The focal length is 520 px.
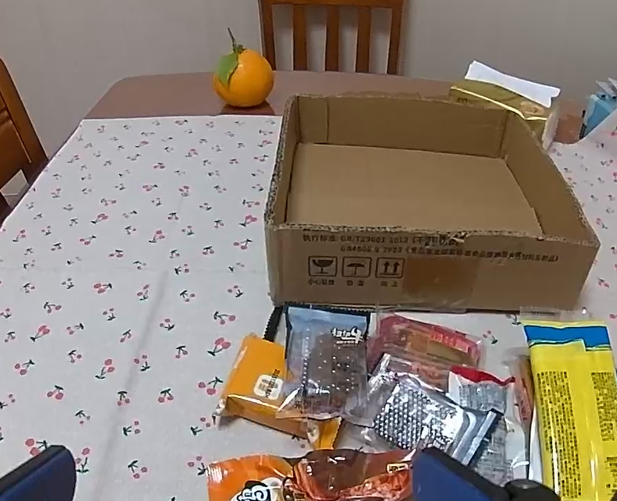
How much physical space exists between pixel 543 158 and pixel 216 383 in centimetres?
36.4

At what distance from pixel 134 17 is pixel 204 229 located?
1.14 metres

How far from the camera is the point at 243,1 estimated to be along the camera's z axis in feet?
4.26

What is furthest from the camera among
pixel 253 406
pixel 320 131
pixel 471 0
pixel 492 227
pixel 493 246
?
pixel 471 0

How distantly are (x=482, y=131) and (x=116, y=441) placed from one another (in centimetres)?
48.6

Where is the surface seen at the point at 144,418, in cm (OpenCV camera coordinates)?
(-10.8, 11.0, 31.7)

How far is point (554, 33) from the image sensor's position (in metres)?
1.29

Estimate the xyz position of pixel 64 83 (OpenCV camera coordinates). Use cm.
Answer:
(-74.4, -55.2, 145.1)

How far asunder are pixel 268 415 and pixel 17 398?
0.613 ft

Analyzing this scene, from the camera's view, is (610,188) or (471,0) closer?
(610,188)

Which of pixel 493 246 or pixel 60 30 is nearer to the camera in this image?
pixel 493 246

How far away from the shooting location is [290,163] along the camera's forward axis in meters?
0.51

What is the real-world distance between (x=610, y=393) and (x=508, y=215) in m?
0.23

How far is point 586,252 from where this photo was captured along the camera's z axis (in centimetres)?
35.1

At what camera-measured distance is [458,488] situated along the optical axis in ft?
0.35

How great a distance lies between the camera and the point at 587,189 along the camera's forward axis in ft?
1.83

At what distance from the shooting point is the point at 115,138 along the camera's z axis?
24.40 inches

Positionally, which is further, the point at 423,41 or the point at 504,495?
the point at 423,41

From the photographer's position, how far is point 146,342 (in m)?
0.37

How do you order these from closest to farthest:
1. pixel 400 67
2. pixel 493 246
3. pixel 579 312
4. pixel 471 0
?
pixel 493 246
pixel 579 312
pixel 471 0
pixel 400 67

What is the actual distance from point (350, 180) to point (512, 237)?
206 mm

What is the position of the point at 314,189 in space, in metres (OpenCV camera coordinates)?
(0.006, -0.059, 0.498)

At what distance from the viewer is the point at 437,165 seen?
1.808ft
